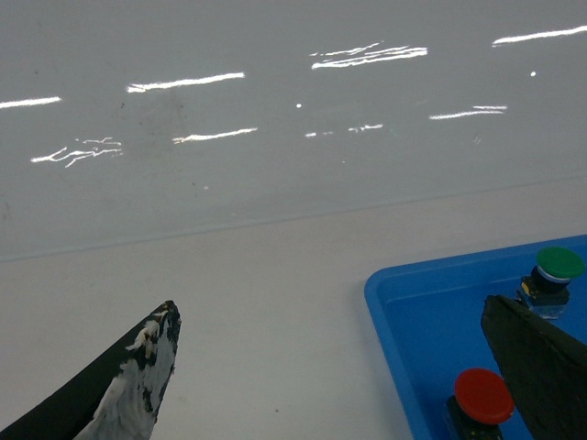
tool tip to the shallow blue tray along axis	23cm
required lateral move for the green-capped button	Right
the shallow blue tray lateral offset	13cm to the right
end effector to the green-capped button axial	20cm
